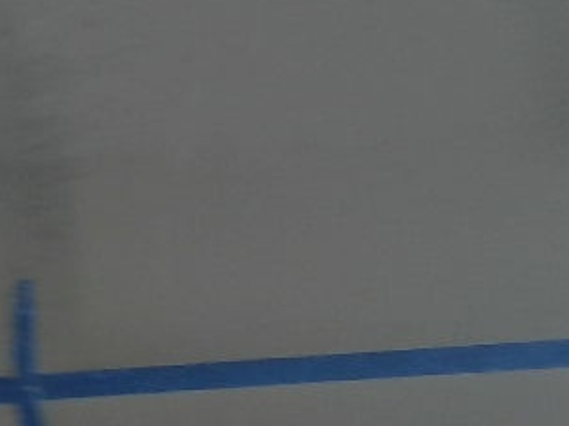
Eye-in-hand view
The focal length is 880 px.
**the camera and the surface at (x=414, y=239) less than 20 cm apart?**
No

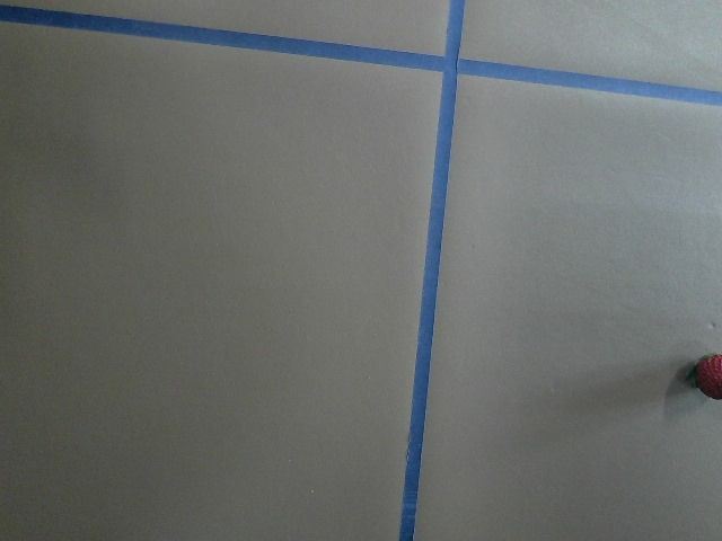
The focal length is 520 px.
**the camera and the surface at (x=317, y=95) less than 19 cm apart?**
No

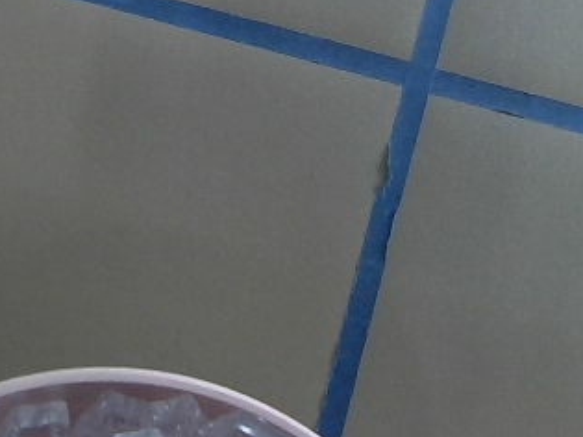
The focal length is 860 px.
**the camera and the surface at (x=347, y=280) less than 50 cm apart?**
Yes

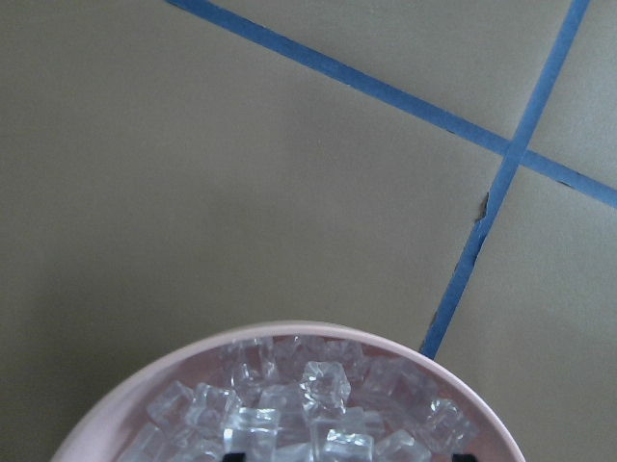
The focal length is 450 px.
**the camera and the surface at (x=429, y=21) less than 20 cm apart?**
No

